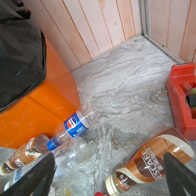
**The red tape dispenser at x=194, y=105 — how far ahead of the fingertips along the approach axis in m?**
about 0.108 m

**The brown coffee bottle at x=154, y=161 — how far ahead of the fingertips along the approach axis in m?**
about 0.052 m

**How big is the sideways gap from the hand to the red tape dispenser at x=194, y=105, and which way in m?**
right by 0.161 m

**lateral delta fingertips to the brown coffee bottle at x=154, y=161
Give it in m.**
right by 0.079 m

